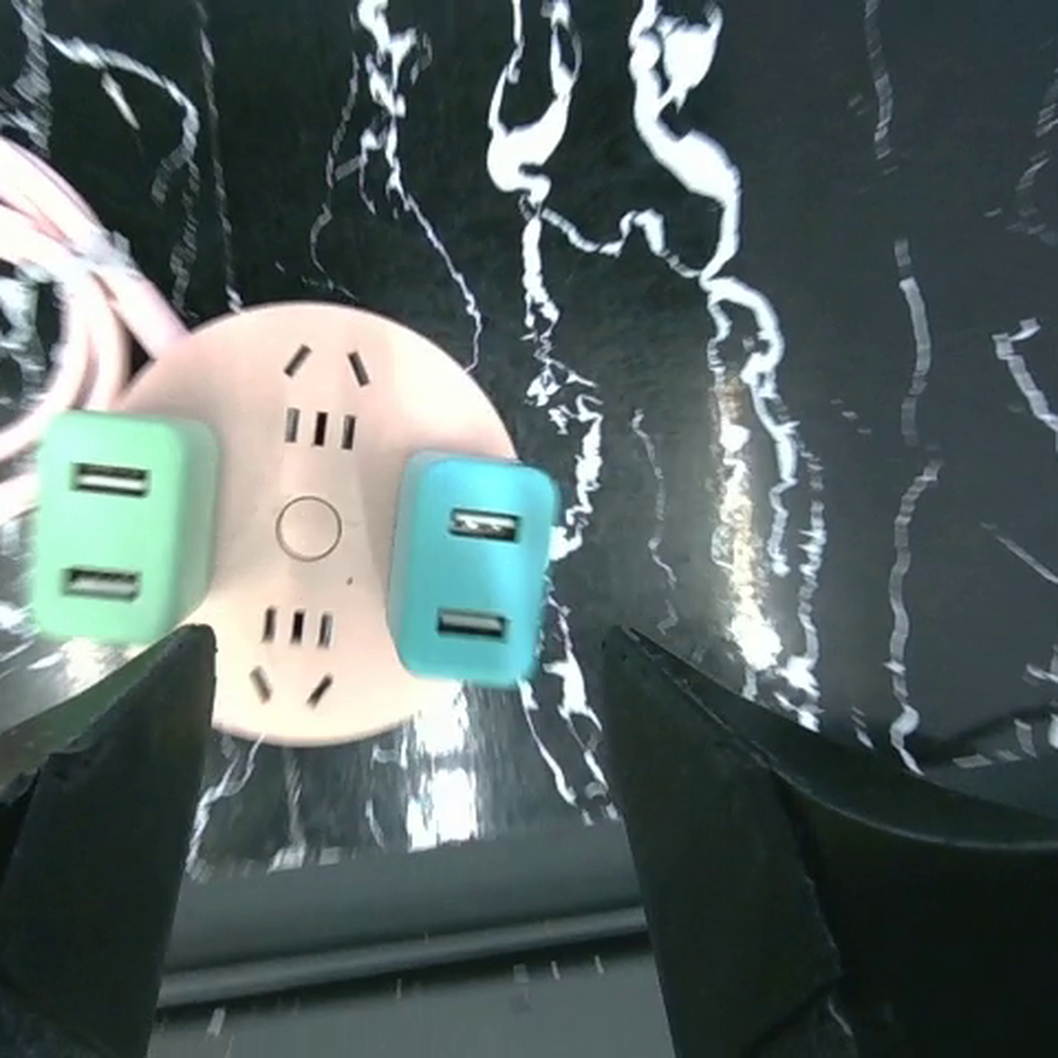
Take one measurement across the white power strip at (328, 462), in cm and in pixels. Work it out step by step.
Physical size ≈ 9.9 cm
Opposite edges: (283, 305), (402, 720)
Size in the image = √((402 − 283)² + (720 − 305)²) = 432 px
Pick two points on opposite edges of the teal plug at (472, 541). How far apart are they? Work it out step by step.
Physical size ≈ 4.3 cm
Opposite edges: (453, 678), (484, 460)
Size in the image = √((484 − 453)² + (678 − 460)²) = 220 px
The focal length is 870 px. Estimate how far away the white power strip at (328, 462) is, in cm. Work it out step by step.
Distance = focal length × physical size ÷ size in the image = 870 × 9.9 ÷ 432 = 19.9 cm
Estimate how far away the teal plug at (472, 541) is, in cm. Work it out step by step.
Distance = focal length × physical size ÷ size in the image = 870 × 4.3 ÷ 220 = 17.0 cm
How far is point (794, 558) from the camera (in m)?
0.236
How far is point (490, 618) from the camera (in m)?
0.170
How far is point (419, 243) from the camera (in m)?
0.218
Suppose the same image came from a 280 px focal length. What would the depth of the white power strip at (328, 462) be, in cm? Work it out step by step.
Distance = focal length × physical size ÷ size in the image = 280 × 9.9 ÷ 432 = 6.4 cm
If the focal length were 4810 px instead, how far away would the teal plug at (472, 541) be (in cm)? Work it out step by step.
Distance = focal length × physical size ÷ size in the image = 4810 × 4.3 ÷ 220 = 94.0 cm
